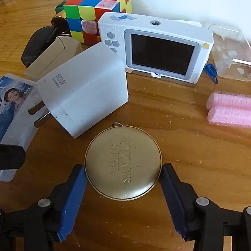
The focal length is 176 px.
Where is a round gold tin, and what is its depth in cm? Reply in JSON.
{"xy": [123, 162], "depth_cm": 10.9}
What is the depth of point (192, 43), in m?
0.109
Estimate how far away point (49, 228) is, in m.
0.060
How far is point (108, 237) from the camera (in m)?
0.107
